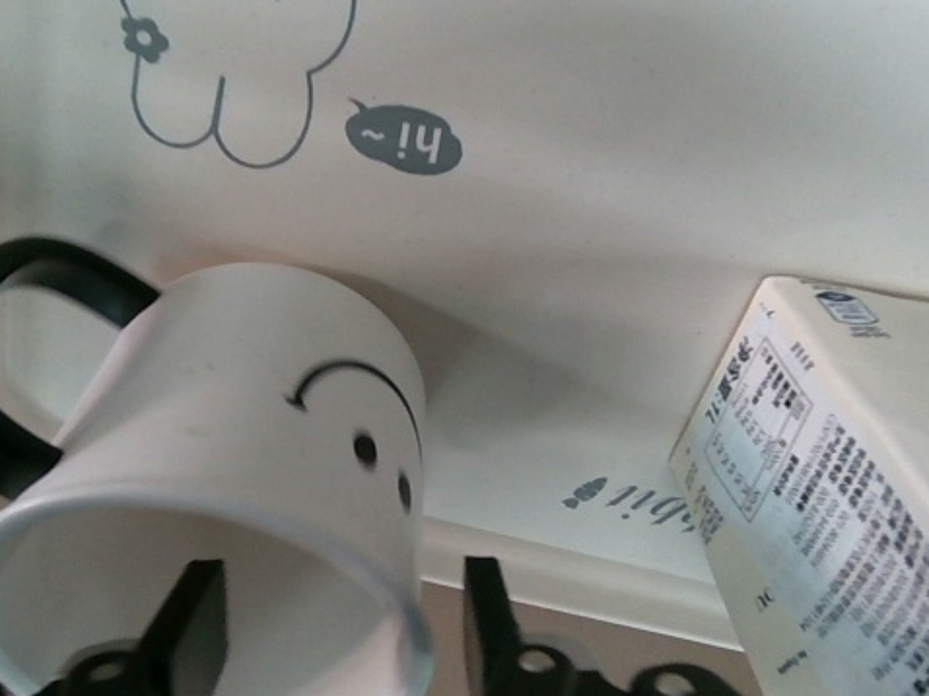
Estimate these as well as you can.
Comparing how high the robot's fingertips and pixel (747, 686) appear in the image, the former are higher.
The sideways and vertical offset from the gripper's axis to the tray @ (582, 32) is 2 inches right and 5 inches up.
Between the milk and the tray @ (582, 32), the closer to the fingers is the milk.
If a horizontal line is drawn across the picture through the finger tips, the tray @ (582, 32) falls above it.
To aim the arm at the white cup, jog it 1 inch left and 2 inches up.
